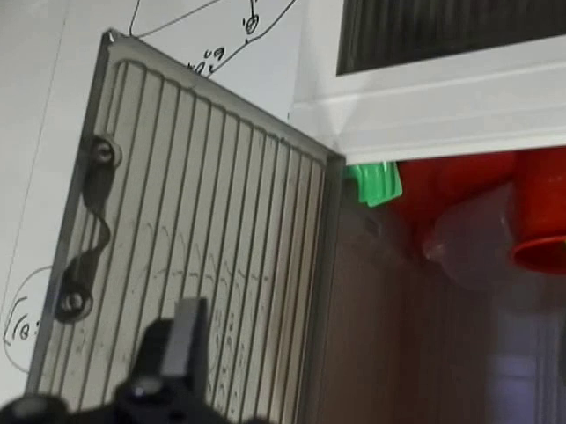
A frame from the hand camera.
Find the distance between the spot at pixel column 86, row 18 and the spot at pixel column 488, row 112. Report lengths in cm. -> Just about 96.5 cm.
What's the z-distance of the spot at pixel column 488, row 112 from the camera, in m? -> That's 0.391 m.
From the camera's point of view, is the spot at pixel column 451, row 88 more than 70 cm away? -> No
